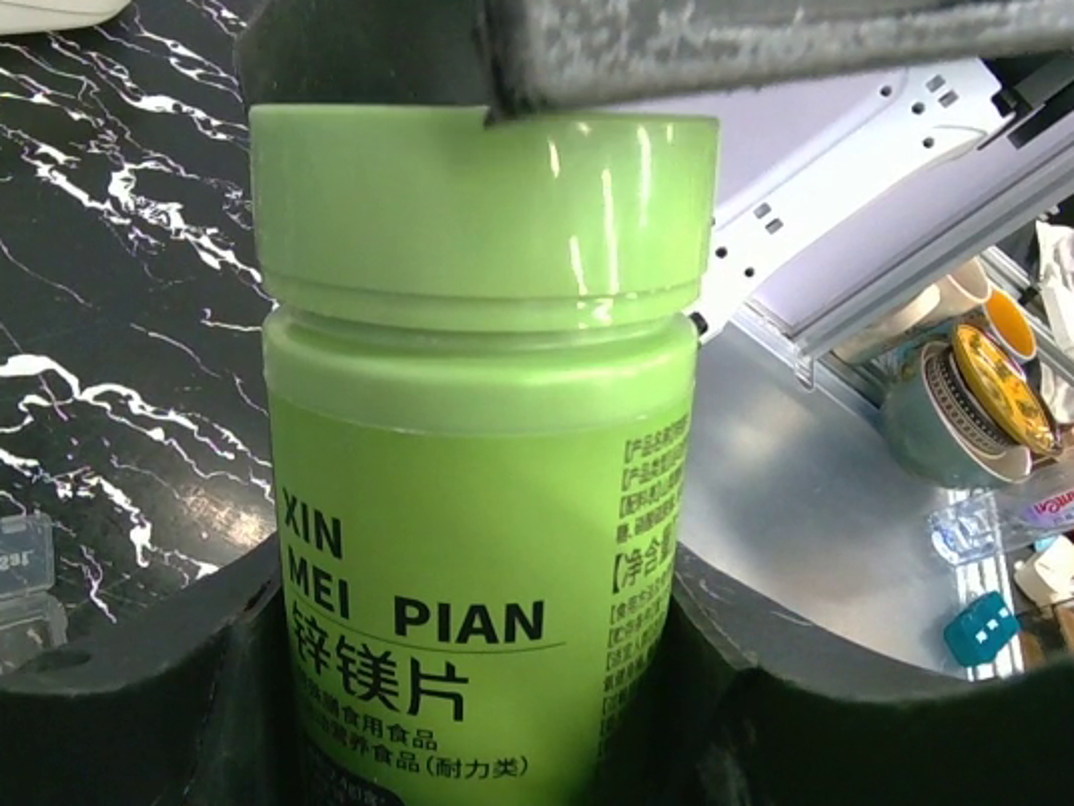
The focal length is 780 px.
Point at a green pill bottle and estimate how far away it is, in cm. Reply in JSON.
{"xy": [483, 434], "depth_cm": 7.0}
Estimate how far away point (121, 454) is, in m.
0.39
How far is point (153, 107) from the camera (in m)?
0.51
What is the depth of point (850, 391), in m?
0.80
